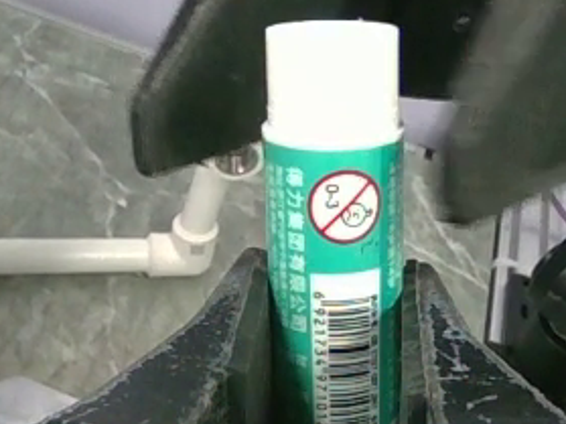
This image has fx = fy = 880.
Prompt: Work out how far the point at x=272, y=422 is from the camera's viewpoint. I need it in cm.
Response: 12.8 cm

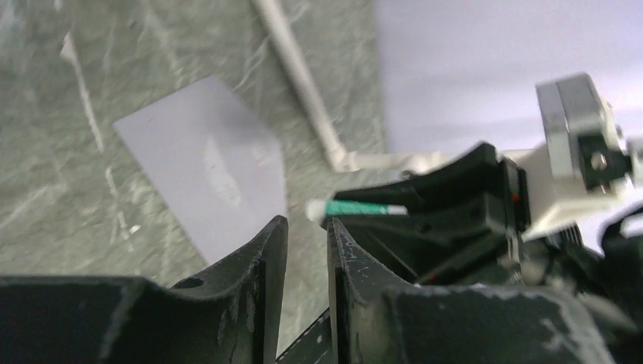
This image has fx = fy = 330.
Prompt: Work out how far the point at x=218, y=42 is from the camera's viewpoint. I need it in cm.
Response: 39.2 cm

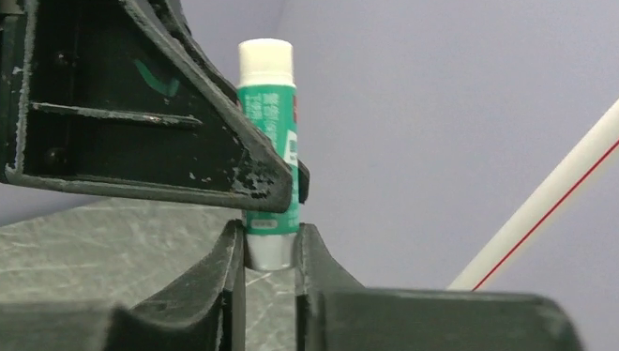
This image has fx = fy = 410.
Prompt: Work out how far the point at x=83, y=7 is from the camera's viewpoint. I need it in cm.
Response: 12.1 cm

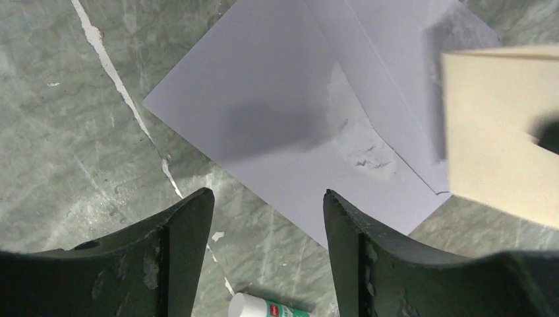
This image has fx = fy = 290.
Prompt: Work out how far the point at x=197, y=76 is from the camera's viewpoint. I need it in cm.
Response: 14.1 cm

